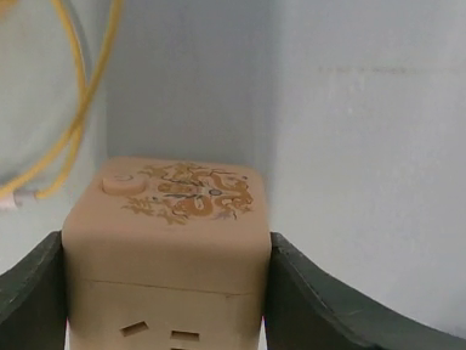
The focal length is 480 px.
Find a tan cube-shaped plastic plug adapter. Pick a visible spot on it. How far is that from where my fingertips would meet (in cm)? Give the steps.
Where the fingertips would meet: pixel (169, 242), depth ≈ 14.9 cm
Tan cube-shaped plastic plug adapter: pixel (165, 238), depth ≈ 11.9 cm
Ahead = object depth − fingertip depth = 11.9 − 14.9 = -3.0 cm
Right of the fingertips ≈ -0.1 cm
Down from the fingertips ≈ -0.4 cm
Total distance = √(ahead² + right² + down²) = √((-3.0)² + (-0.1)² + (-0.4)²) = 3.0 cm
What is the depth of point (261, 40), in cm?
15.2
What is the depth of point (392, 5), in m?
0.143
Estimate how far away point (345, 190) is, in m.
0.170
